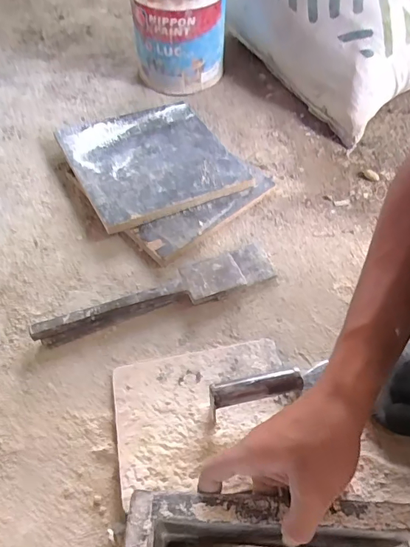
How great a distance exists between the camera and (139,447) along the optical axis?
1.489ft

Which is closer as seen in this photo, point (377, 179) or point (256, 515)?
point (256, 515)

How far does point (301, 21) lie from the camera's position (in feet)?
2.455

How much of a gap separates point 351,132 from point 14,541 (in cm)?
76.7

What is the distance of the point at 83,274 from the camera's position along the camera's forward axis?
583 millimetres

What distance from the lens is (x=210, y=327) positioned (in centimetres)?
55.4

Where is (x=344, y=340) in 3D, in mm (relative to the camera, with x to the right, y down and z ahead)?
(105, 51, 318)

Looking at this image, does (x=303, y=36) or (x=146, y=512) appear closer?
(x=146, y=512)

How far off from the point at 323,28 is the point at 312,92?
106mm

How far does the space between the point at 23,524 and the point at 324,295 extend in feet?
1.454

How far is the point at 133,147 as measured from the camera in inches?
27.16

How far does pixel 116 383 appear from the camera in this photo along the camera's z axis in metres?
0.494

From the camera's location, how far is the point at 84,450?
1.512 feet

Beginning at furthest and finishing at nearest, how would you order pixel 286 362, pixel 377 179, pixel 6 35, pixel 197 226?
pixel 6 35 → pixel 377 179 → pixel 197 226 → pixel 286 362

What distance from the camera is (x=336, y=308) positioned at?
1.893 ft

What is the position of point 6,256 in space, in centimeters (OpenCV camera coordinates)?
(-27.2, -2.4, 57.7)

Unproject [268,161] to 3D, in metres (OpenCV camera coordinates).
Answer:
(0.114, -0.199, 0.752)

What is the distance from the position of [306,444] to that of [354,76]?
674 mm

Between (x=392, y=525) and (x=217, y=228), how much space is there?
17.00 inches

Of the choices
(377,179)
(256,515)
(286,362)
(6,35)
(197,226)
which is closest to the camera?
(256,515)

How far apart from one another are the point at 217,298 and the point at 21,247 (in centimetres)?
28.2

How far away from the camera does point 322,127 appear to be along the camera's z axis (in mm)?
799

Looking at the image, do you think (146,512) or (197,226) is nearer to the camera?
(146,512)
